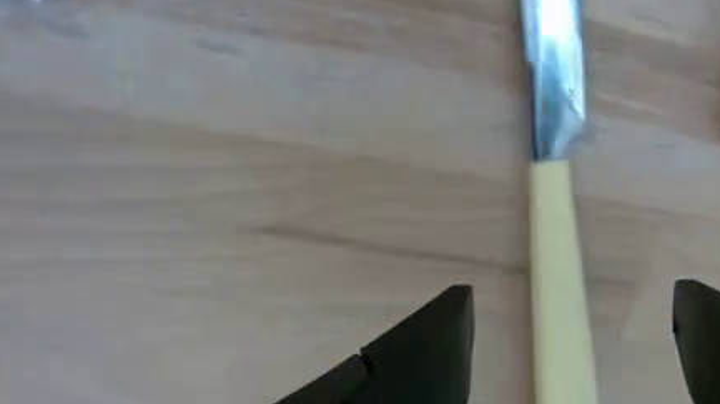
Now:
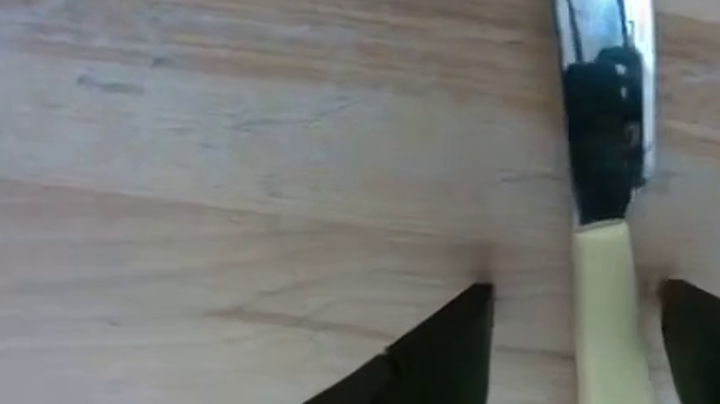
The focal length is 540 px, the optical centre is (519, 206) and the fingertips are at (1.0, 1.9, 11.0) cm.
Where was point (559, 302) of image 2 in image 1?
[514, 223]
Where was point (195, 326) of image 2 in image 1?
[239, 240]
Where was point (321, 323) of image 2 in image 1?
[340, 234]
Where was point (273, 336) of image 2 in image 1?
[301, 249]
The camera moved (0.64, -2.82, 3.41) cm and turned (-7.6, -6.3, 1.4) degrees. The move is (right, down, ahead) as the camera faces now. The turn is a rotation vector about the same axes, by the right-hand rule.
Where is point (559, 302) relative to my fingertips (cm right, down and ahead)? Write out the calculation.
In image 1: (514, 223)
Lens distortion: small
With the camera's turn undone = (514, 223) rotated by (7.6, 6.3, -1.4) degrees = (573, 150)
Disparity in y = 150 − 302 = -152 px
Pixels from centre = 150 − 206 = -56 px
Depth = (focal length × move down − pixels from centre × move ahead) / disparity = (540 × (-2.82) − (-56) × 3.41) / (-152) = (-1522.8 − (-190.96)) / (-152) = -1331.84 / (-152) = 8.8 cm
Right of the camera = (x − centre x) × depth / focal length = (559 − 519) × 8.8 / 540 = 0.7 cm
Down from the camera = (y − centre y) × depth / focal length = (302 − 206) × 8.8 / 540 = 1.6 cm
From the fingertips = (right, down, depth) − fingertips = (0.7, 1.6, 8.8) − (1.0, 1.9, 11.0) = (-0.3, -0.3, -2.2) cm
Would closing now pinch that exact spot? maybe
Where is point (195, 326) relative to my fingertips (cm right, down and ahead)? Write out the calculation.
In image 1: (239, 240)
Lens distortion: small
With the camera's turn undone = (239, 240) rotated by (7.6, 6.3, -1.4) degrees = (311, 174)
Disparity in y = 174 − 326 = -152 px
Pixels from centre = 174 − 206 = -32 px
Depth = (focal length × move down − pixels from centre × move ahead) / disparity = (540 × (-2.82) − (-32) × 3.41) / (-152) = (-1522.8 − (-109.12)) / (-152) = -1413.68 / (-152) = 9.3 cm
Right of the camera = (x − centre x) × depth / focal length = (195 − 519) × 9.3 / 540 = -5.6 cm
Down from the camera = (y − centre y) × depth / focal length = (326 − 206) × 9.3 / 540 = 2.1 cm
From the fingertips = (right, down, depth) − fingertips = (-5.6, 2.1, 9.3) − (1.0, 1.9, 11.0) = (-6.6, 0.2, -1.7) cm
Would closing now pinch that exact spot? no
